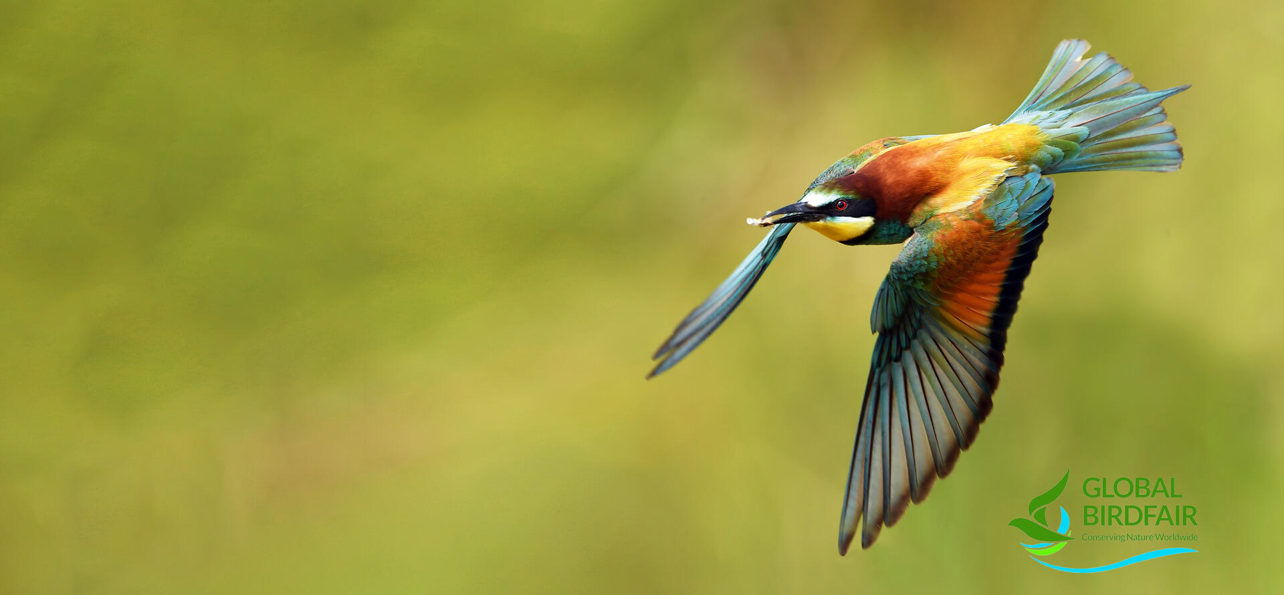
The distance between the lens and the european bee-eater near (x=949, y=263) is 0.69 metres.
